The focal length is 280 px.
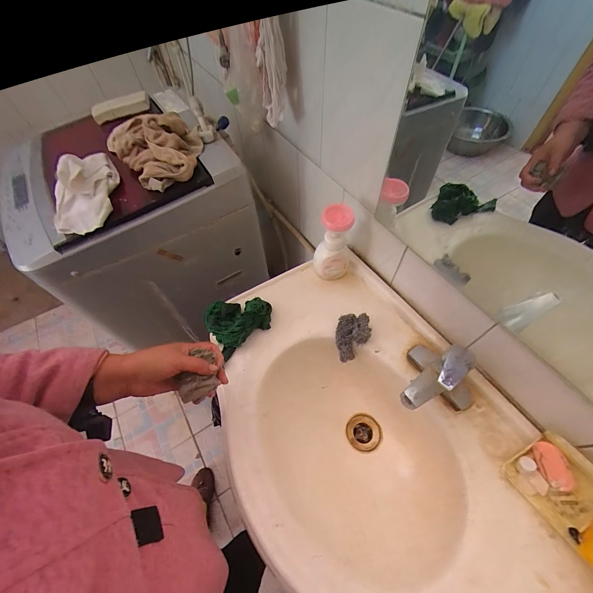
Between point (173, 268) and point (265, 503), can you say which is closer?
point (265, 503)

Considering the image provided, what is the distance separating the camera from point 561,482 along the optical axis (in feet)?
1.45

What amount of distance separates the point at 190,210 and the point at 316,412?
542 millimetres

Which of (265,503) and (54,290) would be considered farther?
(54,290)

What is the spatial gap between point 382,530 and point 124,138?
98.0 centimetres

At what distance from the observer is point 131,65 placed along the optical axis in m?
1.96

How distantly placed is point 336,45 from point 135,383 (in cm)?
64.2

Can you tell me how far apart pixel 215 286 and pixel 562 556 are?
0.90 m

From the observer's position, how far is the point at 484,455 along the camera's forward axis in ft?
1.59

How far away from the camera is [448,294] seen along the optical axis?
0.52m

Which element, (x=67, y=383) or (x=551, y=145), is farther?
(x=551, y=145)

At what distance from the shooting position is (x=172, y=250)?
71.9 cm

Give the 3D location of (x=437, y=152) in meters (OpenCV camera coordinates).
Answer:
(0.516, -0.526, 1.039)

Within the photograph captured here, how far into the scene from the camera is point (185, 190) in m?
0.64

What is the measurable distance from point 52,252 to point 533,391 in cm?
93.8

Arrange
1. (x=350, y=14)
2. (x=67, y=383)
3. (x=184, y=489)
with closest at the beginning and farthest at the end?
(x=67, y=383), (x=184, y=489), (x=350, y=14)

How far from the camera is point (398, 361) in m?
0.59

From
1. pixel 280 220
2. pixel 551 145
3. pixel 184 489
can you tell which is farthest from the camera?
pixel 280 220

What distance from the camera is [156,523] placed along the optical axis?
29.9cm

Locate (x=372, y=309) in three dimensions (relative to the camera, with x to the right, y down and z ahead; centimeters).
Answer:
(17.4, 2.9, 64.6)

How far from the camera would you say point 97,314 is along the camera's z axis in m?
0.70

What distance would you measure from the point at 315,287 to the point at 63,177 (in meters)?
0.59

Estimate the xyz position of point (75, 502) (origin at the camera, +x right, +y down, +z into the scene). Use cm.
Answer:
(-14.3, 13.3, 18.3)
